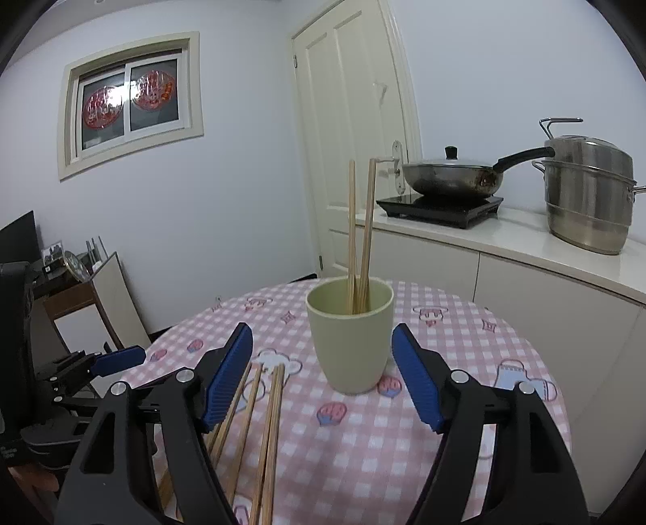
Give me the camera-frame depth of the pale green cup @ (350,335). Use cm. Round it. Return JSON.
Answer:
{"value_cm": 19}
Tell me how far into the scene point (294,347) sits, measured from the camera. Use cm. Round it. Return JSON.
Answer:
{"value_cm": 31}
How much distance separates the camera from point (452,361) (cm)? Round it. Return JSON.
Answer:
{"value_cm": 24}
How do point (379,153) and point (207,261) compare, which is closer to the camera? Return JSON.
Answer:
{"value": "point (379,153)"}
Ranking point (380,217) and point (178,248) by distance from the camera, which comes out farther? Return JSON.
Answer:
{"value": "point (178,248)"}
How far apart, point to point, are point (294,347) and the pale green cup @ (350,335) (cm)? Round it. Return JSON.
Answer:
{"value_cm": 15}
